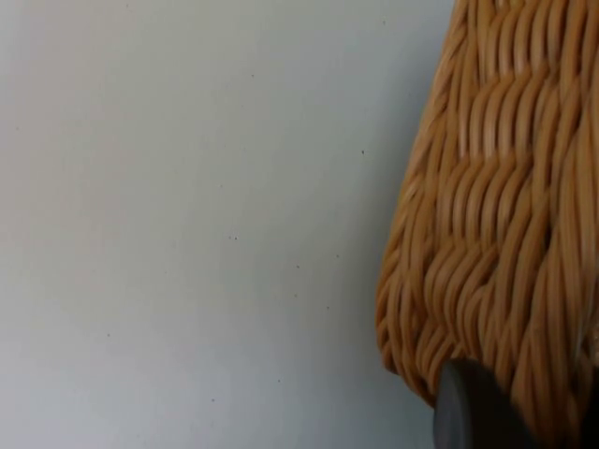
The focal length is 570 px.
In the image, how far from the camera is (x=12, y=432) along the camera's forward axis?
0.172 meters

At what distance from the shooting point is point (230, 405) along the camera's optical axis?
0.228m

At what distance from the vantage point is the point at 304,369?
250mm

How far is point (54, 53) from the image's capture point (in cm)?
17.8

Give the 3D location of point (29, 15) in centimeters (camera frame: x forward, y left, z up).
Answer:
(17.2, 8.2, 6.5)

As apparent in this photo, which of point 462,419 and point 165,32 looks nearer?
point 462,419

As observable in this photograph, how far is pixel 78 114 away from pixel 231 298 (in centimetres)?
8.8

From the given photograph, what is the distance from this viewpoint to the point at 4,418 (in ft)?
0.559

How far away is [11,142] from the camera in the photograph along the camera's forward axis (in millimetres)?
170

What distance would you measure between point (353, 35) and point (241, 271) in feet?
0.390

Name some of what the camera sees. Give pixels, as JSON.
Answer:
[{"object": "basket", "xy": [495, 187]}]

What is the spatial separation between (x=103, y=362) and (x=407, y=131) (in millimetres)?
167

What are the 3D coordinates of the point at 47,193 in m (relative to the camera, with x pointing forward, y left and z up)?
(0.177, 0.078, 0.013)

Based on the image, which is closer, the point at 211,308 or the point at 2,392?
the point at 2,392

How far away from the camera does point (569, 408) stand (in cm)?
11.4

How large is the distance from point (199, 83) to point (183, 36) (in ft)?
0.057

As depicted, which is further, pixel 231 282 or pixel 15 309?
pixel 231 282

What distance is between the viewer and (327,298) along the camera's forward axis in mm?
257
